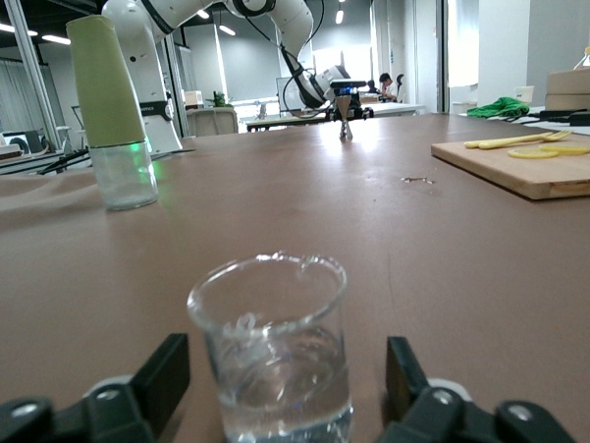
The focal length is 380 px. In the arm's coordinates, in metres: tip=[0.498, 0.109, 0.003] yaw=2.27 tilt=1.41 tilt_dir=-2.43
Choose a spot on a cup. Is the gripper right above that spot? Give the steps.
Cup: pixel (265, 309)
Spot straight below the gripper: (291, 347)
Offset right in the image ~ -0.017 m
Offset up in the image ~ 0.045 m
Image right, in the arm's axes = (cos(yaw), sin(yaw)) = (cos(2.27), sin(2.27)) = (-0.644, 0.765)
Image up, in the arm's axes = (-sin(yaw), cos(yaw)) = (-0.765, -0.644)
Move = offset right * image right + offset up * image up = -0.017 * (-0.644, 0.765) + 0.045 * (-0.765, -0.644) = (-0.023, -0.042) m
Goal = tip + move = (0.498, 0.109) + (-0.023, -0.042) = (0.475, 0.067) m
Length of the move = sqrt((-0.023)**2 + (-0.042)**2) = 0.048 m
Lined up (within 0.02 m)? 0.048 >= 0.02, so no
